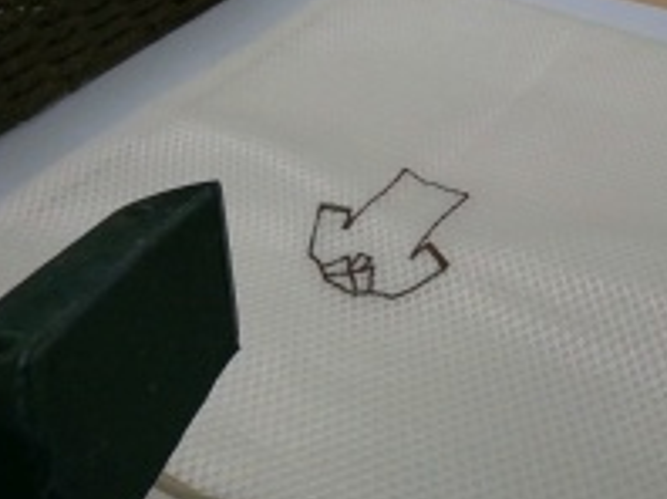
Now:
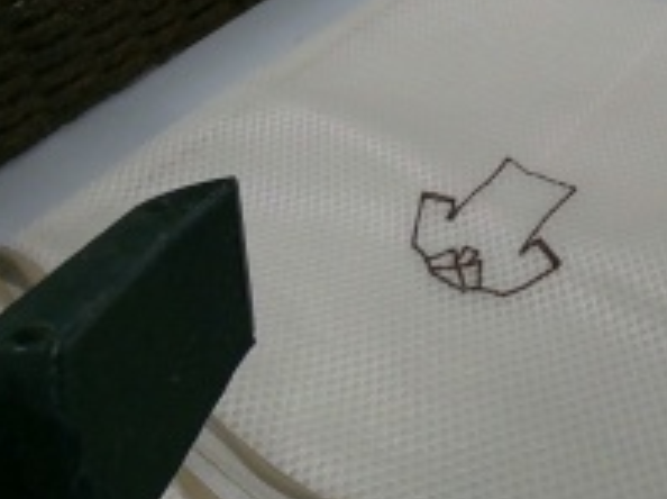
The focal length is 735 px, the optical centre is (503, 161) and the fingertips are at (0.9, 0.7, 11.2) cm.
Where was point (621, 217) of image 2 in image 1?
[508, 220]
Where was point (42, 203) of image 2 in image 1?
out of view
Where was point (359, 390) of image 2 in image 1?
[247, 393]
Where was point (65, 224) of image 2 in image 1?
out of view
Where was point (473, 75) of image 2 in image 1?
[377, 92]
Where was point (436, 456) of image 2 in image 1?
[318, 451]
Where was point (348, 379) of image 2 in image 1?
[238, 383]
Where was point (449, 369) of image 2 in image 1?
[336, 368]
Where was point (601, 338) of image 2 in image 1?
[483, 334]
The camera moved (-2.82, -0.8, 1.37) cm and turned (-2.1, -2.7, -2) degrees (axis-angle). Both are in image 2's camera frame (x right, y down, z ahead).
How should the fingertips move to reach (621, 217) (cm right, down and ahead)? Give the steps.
Match in image 1: (508, 220)
Lens distortion: small
Without the rotation = (508, 220) rotated by (2.1, 2.7, 2) degrees = (541, 194)
Disparity in x = 541 − 621 = -80 px
Pixels from centre = 541 − 503 = 38 px
Depth = (focal length × move right − pixels from centre × move ahead) ÷ disparity = (735 × (-2.82) − 38 × 1.37) ÷ (-80) = (-2072.7 − 52.06) ÷ (-80) = -2124.76 ÷ (-80) = 26.6 cm
Right of the camera = (x − centre x) × depth ÷ focal length = (621 − 503) × 26.6 ÷ 735 = 4.3 cm
Down from the camera = (y − centre y) × depth ÷ focal length = (217 − 161) × 26.6 ÷ 735 = 2.0 cm
From the fingertips = (right, down, depth) − fingertips = (4.3, 2.0, 26.6) − (0.9, 0.7, 11.2) = (3.4, 1.3, 15.4) cm
Between the fingers? no
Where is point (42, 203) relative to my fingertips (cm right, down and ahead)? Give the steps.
Match in image 1: out of view, so can't triangulate
Depth by eye ≈ 29.3 cm
Right of the camera ≈ -18.6 cm
Down from the camera ≈ 1.7 cm
From the fingertips = (right, down, depth) − fingertips = (-18.6, 1.7, 29.3) − (0.9, 0.7, 11.2) = (-19.5, 1.0, 18.1) cm
Between the fingers? no
